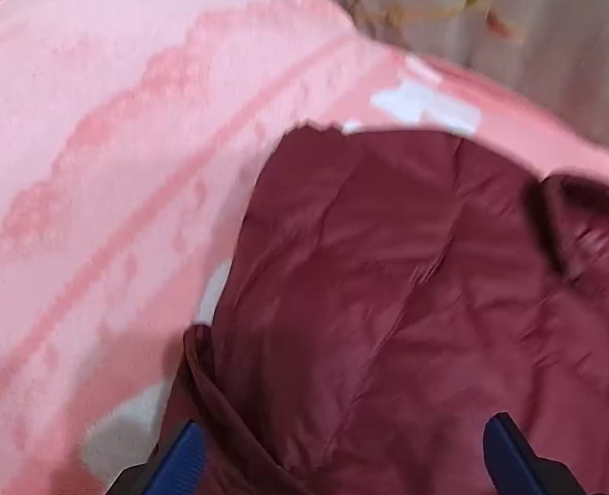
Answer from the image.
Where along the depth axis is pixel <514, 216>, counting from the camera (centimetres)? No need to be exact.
Its depth is about 25 centimeters.
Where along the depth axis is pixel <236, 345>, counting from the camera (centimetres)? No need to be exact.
Its depth is about 16 centimeters.
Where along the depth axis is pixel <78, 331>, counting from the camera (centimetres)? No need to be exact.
Its depth is about 17 centimeters.
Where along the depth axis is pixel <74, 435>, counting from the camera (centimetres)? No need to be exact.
Its depth is about 13 centimeters.
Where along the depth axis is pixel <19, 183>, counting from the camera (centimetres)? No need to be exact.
Its depth is about 20 centimeters.
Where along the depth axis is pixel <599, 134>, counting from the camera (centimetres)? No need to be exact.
Its depth is about 36 centimeters.
